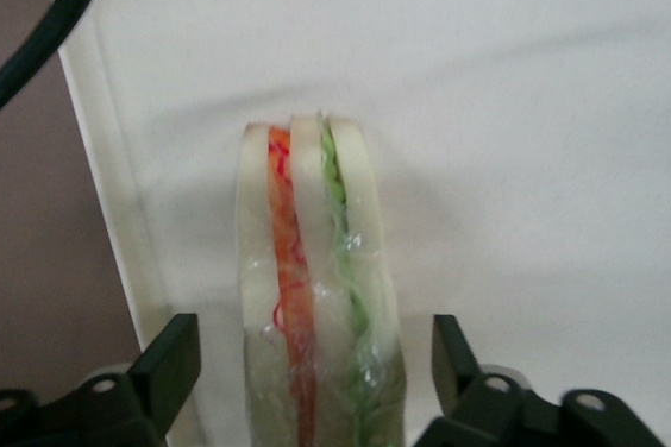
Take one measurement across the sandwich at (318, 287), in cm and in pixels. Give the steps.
True span ≈ 5.2 cm
Opposite edges: (239, 292), (392, 283)
Apparent span = √((392 - 239)² + (292 - 283)²) = 153 px
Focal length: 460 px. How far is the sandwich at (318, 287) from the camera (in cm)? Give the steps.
Depth = focal length · true span / apparent span = 460 · 5.2 / 153 = 15.6 cm
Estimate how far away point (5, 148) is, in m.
0.21
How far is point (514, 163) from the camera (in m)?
0.19
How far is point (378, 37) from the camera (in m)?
0.18
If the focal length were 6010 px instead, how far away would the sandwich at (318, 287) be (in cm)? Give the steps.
Depth = focal length · true span / apparent span = 6010 · 5.2 / 153 = 204.3 cm
